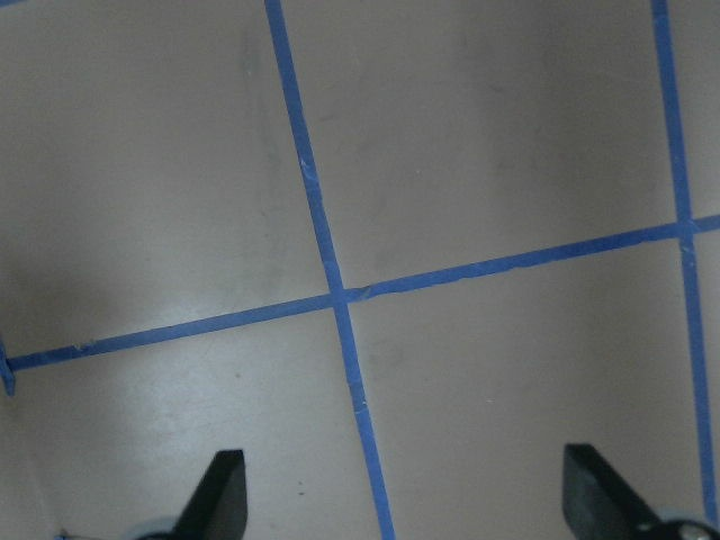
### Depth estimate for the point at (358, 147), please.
approximately 13.6 inches

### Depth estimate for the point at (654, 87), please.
approximately 13.3 inches

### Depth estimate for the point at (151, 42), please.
approximately 13.2 inches

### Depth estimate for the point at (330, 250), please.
approximately 14.1 inches

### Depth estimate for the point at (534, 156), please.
approximately 13.6 inches

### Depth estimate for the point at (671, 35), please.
approximately 13.1 inches

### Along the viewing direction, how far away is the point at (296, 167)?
approximately 13.7 inches

